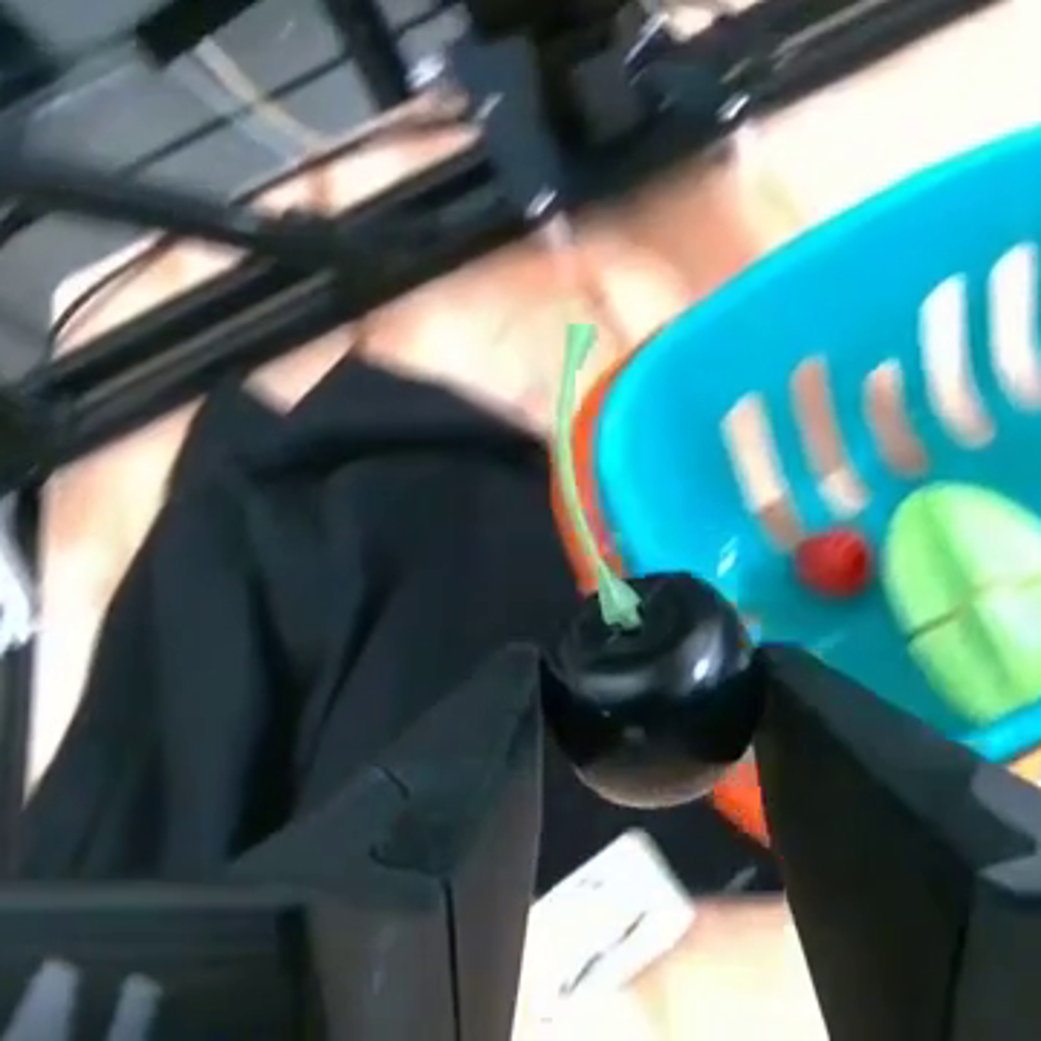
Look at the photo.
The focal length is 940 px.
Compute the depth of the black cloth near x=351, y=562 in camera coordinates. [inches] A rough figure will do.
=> That's 14 in.
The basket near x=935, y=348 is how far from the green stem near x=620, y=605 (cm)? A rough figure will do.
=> I get 27 cm.
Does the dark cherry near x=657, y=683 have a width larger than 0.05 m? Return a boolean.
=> False
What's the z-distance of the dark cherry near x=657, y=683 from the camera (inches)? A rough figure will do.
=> Around 4 in.
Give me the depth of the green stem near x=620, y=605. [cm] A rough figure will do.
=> The green stem near x=620, y=605 sits about 10 cm away.
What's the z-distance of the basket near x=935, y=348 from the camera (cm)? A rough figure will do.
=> I'd estimate 33 cm.
